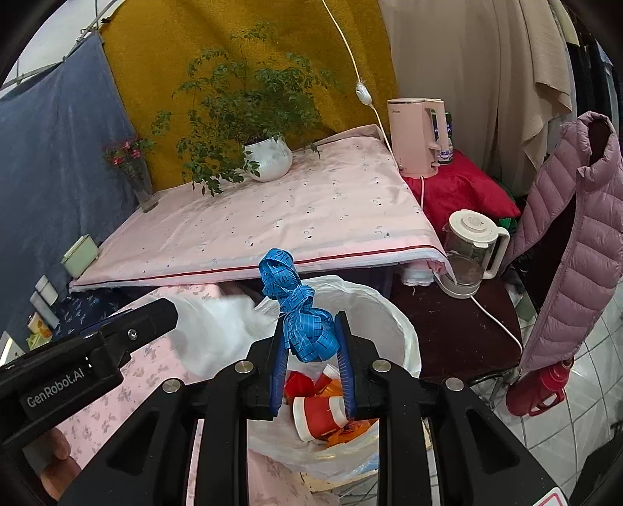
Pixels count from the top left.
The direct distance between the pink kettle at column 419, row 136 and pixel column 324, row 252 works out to 0.47 m.
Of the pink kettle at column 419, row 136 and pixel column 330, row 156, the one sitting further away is pixel column 330, row 156.
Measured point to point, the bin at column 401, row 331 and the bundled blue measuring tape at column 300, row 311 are 0.20 m apart.
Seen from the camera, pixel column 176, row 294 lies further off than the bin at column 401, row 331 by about 0.20 m.
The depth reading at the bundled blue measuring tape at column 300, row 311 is 0.12 m.
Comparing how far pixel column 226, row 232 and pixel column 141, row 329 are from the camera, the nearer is pixel column 141, row 329.
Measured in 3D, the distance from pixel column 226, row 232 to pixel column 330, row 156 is 0.46 m.
